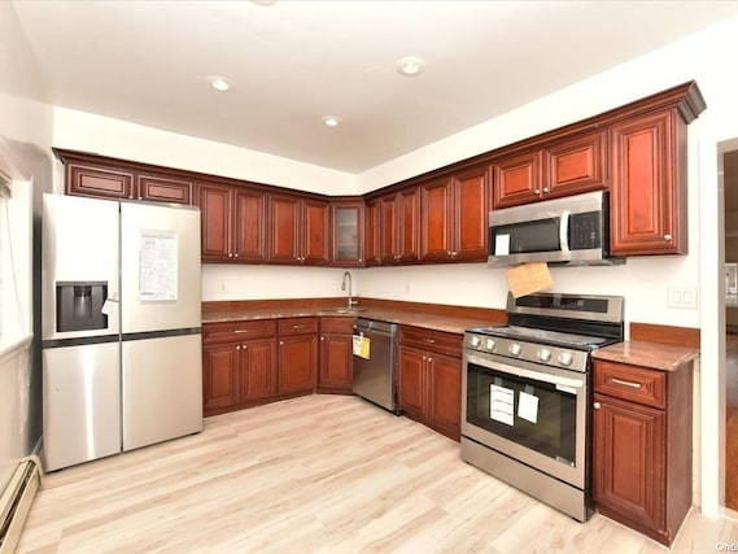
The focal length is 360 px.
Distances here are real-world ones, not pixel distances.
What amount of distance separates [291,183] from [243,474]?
3.15m

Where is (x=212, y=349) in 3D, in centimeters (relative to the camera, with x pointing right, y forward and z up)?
(-143, 327, -66)

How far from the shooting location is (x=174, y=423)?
9.36ft

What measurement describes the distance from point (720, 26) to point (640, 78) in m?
0.40

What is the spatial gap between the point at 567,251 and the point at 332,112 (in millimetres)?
2181

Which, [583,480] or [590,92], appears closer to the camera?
[583,480]

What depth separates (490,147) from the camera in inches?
127

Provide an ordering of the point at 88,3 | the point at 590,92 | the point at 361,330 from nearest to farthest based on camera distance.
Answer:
the point at 88,3, the point at 590,92, the point at 361,330

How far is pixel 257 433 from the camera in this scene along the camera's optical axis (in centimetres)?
297

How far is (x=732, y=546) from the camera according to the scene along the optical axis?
67.0 inches

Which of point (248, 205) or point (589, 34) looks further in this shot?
point (248, 205)

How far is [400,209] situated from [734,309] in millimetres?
9211

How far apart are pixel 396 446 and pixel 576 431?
131 cm

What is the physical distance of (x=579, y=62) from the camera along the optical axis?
236 centimetres

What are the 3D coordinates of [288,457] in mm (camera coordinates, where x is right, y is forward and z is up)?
(-581, 2594, -1304)

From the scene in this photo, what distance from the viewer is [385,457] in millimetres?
2593

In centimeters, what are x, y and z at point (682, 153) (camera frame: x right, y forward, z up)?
(176, 198, 69)

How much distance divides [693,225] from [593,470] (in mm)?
1502

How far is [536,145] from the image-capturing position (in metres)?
2.51

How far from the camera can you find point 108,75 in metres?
2.57

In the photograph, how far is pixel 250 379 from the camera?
11.4 ft

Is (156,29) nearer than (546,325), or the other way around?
(156,29)

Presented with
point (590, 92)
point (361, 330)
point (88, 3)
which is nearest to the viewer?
point (88, 3)
